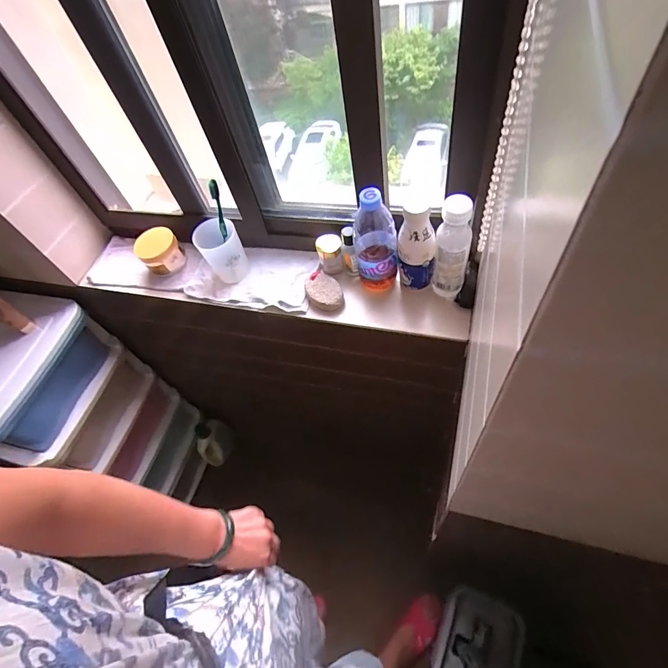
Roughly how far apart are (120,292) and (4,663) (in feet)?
2.526

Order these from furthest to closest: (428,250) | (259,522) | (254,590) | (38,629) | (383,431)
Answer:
(383,431)
(428,250)
(259,522)
(254,590)
(38,629)

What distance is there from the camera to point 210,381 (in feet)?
3.861

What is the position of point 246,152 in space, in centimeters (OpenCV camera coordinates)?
(-18.5, -38.3, 81.9)

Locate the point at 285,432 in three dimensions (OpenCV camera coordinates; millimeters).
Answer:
(-198, 399, 1577)

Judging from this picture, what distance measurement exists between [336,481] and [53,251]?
1247mm

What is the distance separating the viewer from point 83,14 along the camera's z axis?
507mm

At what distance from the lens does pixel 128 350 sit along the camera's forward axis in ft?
3.494

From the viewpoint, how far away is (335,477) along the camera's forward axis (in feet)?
5.204

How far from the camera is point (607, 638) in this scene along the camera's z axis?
0.706m

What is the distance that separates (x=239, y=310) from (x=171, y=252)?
19.4cm

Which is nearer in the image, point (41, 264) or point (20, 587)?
point (20, 587)

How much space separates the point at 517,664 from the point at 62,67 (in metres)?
1.449

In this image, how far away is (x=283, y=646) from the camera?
480mm

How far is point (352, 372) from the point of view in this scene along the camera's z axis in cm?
85.0

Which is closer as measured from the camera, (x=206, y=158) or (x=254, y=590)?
(x=254, y=590)

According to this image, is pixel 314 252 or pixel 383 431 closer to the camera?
pixel 314 252

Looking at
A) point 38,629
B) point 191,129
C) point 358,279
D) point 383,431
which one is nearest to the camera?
point 38,629

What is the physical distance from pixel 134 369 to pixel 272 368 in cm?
41.6

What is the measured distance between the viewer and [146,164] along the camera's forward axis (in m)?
0.917

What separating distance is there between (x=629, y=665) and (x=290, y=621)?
581 millimetres

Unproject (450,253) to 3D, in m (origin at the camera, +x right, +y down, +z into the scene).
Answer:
(0.176, -0.122, 0.587)

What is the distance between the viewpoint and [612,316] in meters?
0.458
